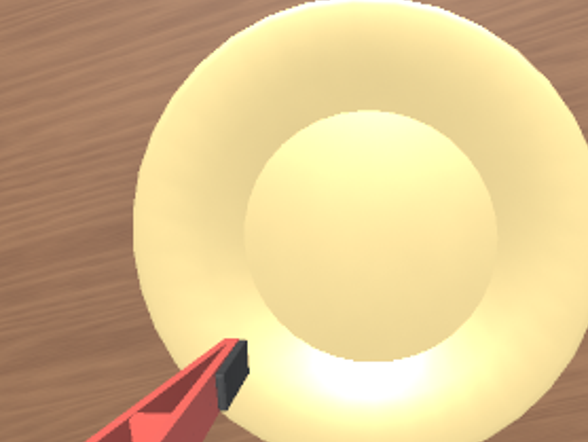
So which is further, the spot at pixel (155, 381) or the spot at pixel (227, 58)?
The spot at pixel (155, 381)
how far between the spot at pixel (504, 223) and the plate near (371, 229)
Approx. 5.7 cm
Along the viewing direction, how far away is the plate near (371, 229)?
Approx. 22.9 cm
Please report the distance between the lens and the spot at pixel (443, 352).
Approx. 22.4 cm
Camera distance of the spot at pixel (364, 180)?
Approx. 22.7 cm
